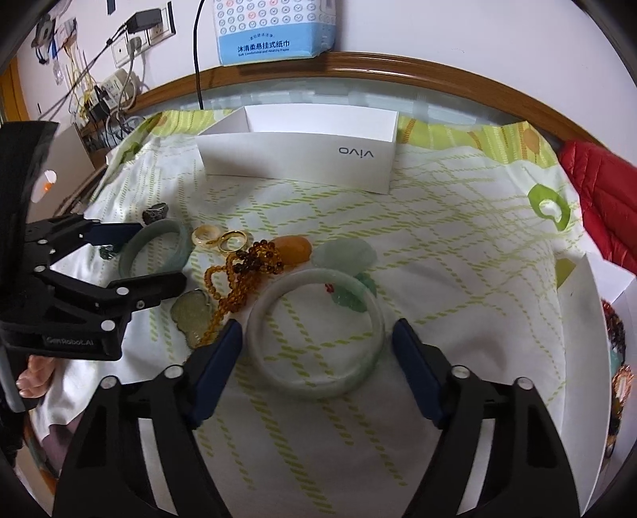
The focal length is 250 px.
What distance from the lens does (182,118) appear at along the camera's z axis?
341 mm

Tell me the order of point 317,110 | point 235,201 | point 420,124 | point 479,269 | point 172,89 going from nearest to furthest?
point 479,269 → point 235,201 → point 317,110 → point 420,124 → point 172,89

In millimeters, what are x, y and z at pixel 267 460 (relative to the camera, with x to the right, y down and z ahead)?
(-22, 90, 82)

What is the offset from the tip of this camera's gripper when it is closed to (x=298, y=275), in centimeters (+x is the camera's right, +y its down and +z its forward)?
(-1.1, -2.8, 0.8)

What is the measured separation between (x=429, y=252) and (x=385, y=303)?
49mm

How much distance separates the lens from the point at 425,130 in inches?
10.16

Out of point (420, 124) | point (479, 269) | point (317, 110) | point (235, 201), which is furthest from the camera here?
point (420, 124)

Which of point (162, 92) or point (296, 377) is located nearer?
point (296, 377)

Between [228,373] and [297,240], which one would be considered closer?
[228,373]

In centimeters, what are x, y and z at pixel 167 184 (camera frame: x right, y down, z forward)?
(-16.7, -8.6, 23.0)

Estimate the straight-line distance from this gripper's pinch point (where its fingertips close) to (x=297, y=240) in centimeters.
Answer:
5.7

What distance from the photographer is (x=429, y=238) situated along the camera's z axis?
15.5 centimetres

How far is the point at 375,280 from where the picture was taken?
0.458 feet

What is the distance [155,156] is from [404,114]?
1.214ft

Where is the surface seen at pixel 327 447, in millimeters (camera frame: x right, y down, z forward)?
(5, 83, 86)

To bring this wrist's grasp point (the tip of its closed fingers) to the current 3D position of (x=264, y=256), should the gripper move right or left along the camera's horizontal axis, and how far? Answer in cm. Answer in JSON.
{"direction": "left", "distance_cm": 3.0}

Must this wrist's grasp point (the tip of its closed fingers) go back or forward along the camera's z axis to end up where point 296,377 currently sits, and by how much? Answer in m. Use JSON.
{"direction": "back", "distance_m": 0.023}

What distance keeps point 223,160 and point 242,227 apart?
0.087 meters

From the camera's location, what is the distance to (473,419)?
4.6 centimetres

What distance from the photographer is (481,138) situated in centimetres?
22.3

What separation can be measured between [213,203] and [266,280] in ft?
0.339

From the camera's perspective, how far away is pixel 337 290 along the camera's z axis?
13.6 cm

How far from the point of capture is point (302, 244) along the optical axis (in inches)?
5.91

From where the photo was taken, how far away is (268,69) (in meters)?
0.275

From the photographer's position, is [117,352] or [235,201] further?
[235,201]

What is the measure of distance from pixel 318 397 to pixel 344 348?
0.028 m

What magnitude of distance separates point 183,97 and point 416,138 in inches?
17.72
